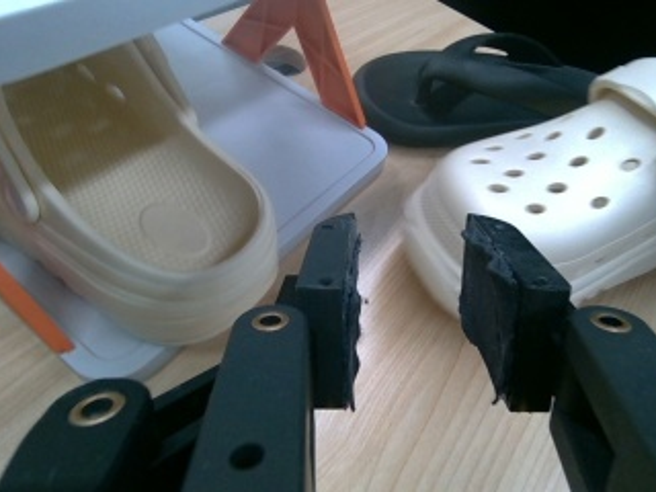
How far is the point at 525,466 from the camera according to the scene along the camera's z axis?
21.6 centimetres

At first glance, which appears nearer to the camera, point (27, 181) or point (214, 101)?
point (27, 181)

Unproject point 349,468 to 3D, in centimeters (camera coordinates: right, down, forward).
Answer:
(1.0, 10.4, 20.7)

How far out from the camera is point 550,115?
0.357 metres

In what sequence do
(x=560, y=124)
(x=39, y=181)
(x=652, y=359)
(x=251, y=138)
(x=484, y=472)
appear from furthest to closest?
(x=251, y=138) → (x=560, y=124) → (x=484, y=472) → (x=39, y=181) → (x=652, y=359)

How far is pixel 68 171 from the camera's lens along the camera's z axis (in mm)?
240

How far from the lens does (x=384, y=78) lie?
1.193 feet

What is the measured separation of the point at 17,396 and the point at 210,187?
0.414ft

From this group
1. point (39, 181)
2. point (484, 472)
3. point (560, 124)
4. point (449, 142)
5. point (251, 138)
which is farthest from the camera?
point (449, 142)

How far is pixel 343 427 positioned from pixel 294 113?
0.225m

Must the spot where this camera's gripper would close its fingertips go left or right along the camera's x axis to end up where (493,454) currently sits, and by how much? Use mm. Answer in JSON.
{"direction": "right", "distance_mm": 64}

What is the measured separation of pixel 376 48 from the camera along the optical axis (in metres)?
0.432

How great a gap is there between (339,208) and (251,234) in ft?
0.333

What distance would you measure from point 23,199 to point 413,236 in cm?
17.9

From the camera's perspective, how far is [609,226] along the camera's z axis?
8.01 inches

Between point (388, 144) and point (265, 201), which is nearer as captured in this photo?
point (265, 201)

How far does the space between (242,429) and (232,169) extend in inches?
7.31

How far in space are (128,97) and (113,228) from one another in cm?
8.2

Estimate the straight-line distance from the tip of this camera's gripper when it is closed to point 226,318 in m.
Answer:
0.122

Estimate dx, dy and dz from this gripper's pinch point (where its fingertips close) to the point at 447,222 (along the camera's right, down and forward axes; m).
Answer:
(0.042, -0.014, 0.114)

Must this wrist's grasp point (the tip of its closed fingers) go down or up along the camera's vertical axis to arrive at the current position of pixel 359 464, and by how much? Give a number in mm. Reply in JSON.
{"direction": "down", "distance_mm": 101}

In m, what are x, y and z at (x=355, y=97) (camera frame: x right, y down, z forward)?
(0.021, -0.109, 0.325)

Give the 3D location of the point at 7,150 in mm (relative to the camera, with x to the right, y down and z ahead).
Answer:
(-125, -37, 185)

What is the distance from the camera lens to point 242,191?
0.722ft

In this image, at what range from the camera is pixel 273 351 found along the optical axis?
6.1 centimetres

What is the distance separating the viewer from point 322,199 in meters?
0.290
